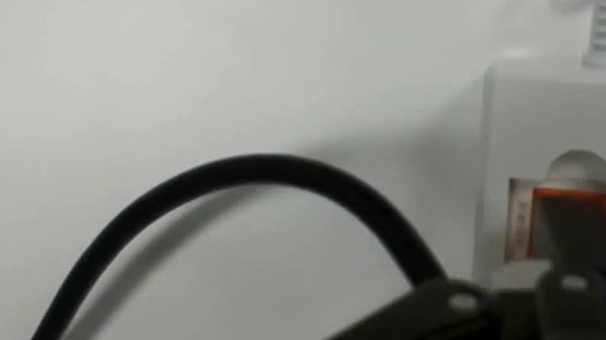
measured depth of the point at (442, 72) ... 0.218 metres
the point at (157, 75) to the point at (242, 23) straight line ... 0.028 metres
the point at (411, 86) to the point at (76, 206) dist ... 0.102 metres
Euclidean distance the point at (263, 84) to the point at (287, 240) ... 0.045 metres
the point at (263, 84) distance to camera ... 0.227 metres
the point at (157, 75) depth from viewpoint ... 0.232 metres
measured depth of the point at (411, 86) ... 0.220 metres
